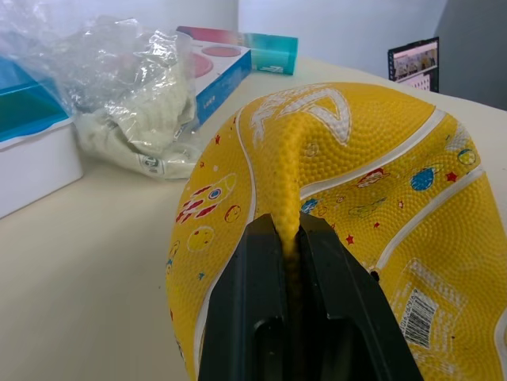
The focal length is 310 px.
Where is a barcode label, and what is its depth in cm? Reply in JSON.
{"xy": [421, 309], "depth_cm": 14.5}
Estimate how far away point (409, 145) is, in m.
0.124
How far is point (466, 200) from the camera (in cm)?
14.7
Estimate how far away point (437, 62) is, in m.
0.980
